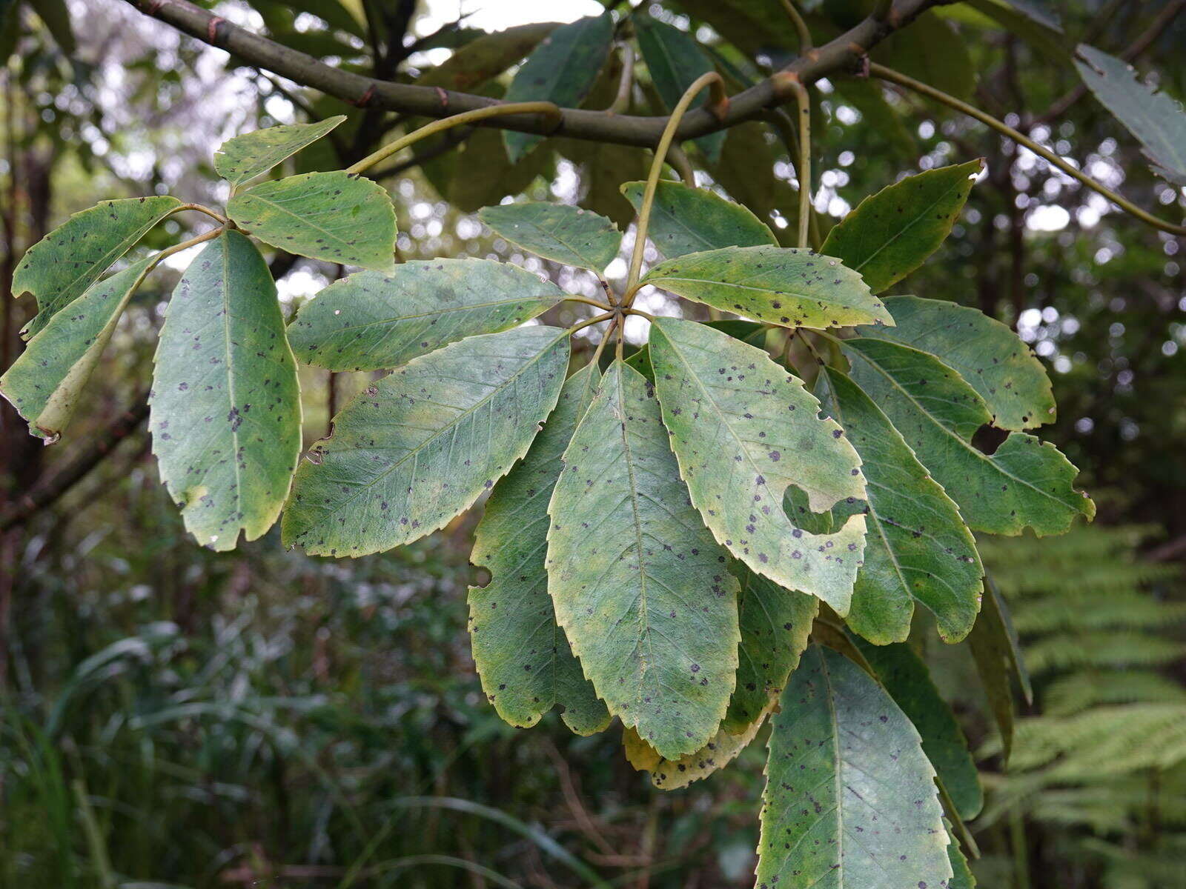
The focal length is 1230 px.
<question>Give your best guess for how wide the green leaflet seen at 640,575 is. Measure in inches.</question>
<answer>2.2</answer>
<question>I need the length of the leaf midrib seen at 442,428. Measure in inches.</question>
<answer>4.3</answer>
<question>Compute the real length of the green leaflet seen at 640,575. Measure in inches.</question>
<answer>4.9</answer>
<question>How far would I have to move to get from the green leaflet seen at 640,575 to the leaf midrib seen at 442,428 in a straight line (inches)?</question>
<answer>3.3</answer>
